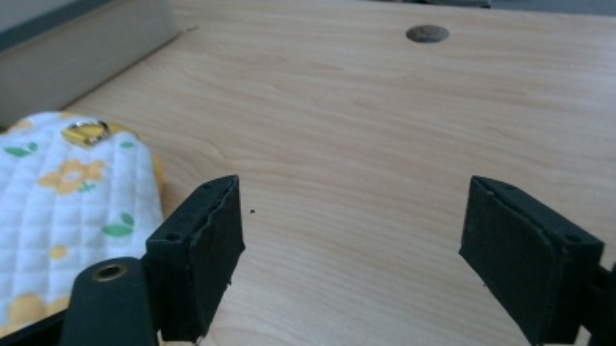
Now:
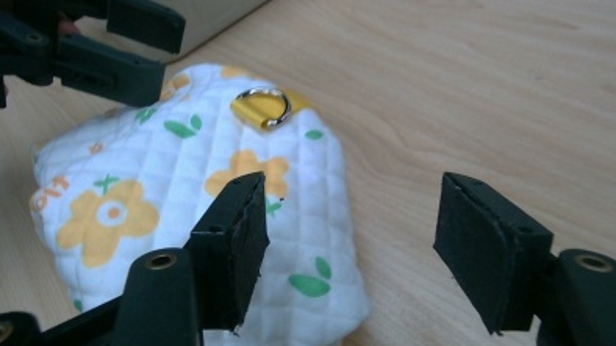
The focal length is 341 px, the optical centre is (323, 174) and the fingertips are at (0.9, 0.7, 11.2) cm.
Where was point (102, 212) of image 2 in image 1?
out of view
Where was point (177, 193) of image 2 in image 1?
[14, 188]
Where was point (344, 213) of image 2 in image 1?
[151, 191]
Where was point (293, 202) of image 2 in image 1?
[106, 184]
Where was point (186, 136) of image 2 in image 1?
[24, 156]
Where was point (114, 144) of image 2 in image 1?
out of view
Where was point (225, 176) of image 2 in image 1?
[56, 175]
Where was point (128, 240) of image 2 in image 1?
out of view
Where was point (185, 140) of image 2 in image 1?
[23, 158]
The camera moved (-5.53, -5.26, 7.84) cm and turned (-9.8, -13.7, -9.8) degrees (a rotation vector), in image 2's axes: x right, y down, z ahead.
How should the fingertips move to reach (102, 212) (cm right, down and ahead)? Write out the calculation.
In image 1: out of view, so can't triangulate
Estimated depth ≈ 11.5 cm
Right of the camera = (x − centre x) × depth / focal length = (102 − 323) × 11.5 / 341 = -7.5 cm
Down from the camera = (y − centre y) × depth / focal length = (212 − 174) × 11.5 / 341 = 1.3 cm
Offset = (right, down, depth) − fingertips = (-7.5, 1.3, 11.5) − (0.9, 0.7, 11.2) = (-8.4, 0.6, 0.3) cm
Would the fingertips close on that exact spot? no
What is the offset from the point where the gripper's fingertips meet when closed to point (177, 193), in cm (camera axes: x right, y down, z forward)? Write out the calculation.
In image 1: (14, 188)
Lens distortion: small
Without the rotation = (14, 188) rotated by (9.8, 13.7, 9.8) degrees = (140, 93)
Disparity in y = 93 − 193 = -100 px
Pixels from centre = 93 − 174 = -81 px
Depth = (focal length × move down − pixels from centre × move ahead) / disparity = (341 × (-5.26) − (-81) × 7.84) / (-100) = (-1793.66 − (-635.04)) / (-100) = -1158.62 / (-100) = 11.6 cm
Right of the camera = (x − centre x) × depth / focal length = (177 − 323) × 11.6 / 341 = -5.0 cm
Down from the camera = (y − centre y) × depth / focal length = (193 − 174) × 11.6 / 341 = 0.6 cm
Offset = (right, down, depth) − fingertips = (-5.0, 0.6, 11.6) − (0.9, 0.7, 11.2) = (-5.9, -0.1, 0.4) cm
Would the fingertips close on that exact spot? no
